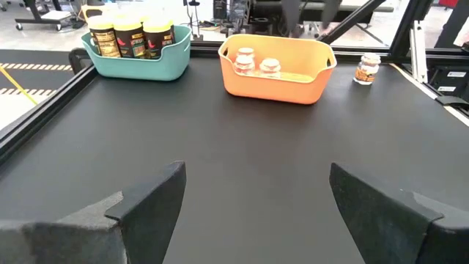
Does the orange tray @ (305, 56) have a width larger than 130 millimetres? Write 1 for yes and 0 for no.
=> 1
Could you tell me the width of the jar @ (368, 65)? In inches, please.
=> ~1.5 inches
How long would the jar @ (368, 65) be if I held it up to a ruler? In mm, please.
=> ~67 millimetres
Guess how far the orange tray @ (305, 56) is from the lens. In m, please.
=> ~0.508 metres
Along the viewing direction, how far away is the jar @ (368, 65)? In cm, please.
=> ~49.7 centimetres
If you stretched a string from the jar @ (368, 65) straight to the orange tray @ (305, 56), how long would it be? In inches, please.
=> ~5.3 inches
